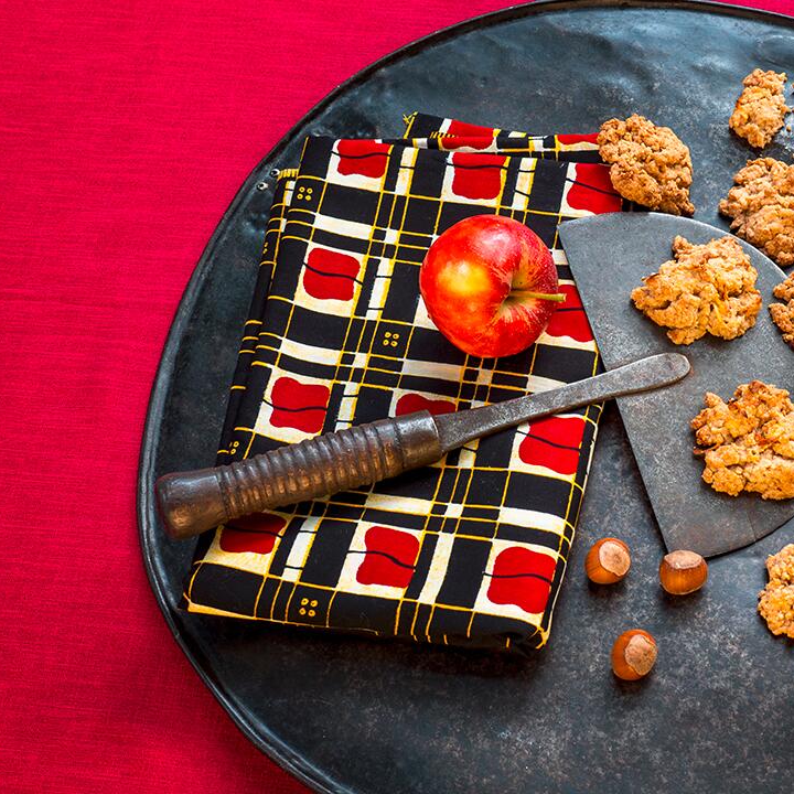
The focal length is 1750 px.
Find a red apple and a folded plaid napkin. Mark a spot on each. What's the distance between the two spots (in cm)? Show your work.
Red apple: pixel (490, 286), depth ~ 78.0 cm
Folded plaid napkin: pixel (401, 365), depth ~ 81.5 cm
Difference in the image plane ~ 5.6 cm
Depth difference = 81.5 - 78.0 = 3.5 cm
Straight-line distance = sqrt(difference in the image plane**2 + depth difference**2) = sqrt(5.6**2 + 3.5**2) = 6.6 cm
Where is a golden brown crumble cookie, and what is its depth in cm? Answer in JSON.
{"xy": [757, 441], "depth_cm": 79.6}
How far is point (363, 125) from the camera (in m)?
0.892
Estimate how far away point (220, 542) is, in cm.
77.1
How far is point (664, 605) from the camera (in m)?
0.781
